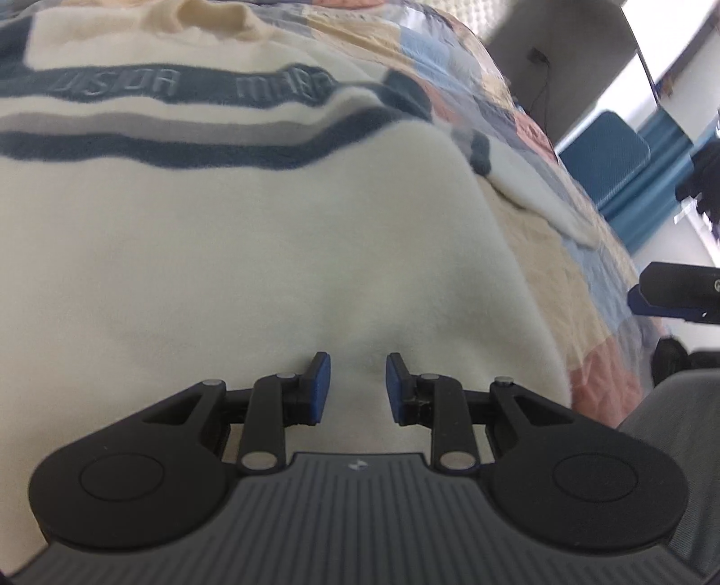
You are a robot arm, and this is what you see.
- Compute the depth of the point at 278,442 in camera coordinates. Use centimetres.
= 6.8
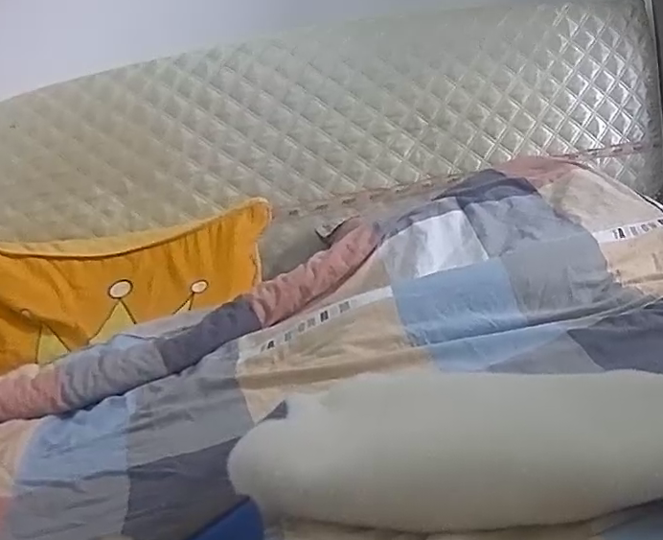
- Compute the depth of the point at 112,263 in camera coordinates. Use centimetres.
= 135.4
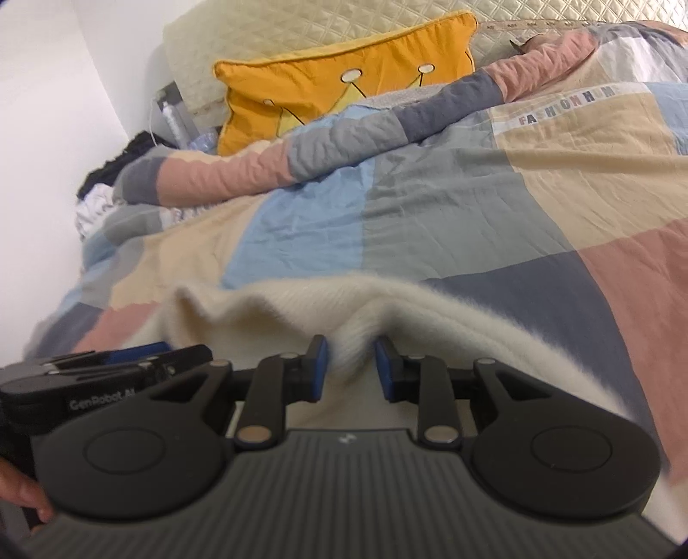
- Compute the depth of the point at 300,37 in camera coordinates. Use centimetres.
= 74.9
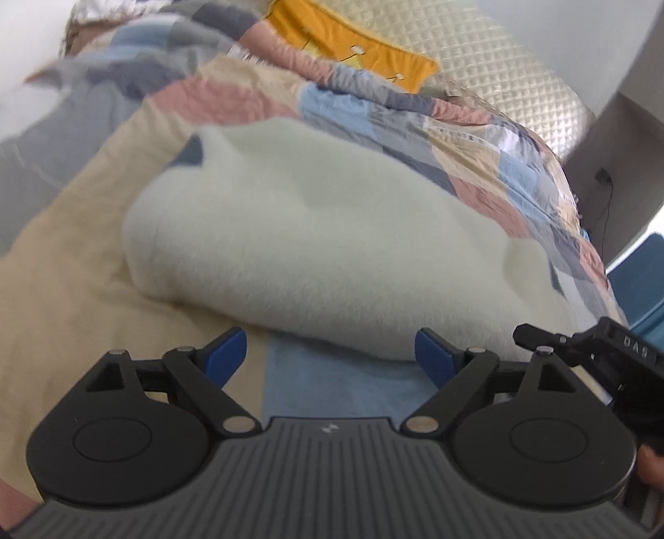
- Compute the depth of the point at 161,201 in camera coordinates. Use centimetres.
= 19.2
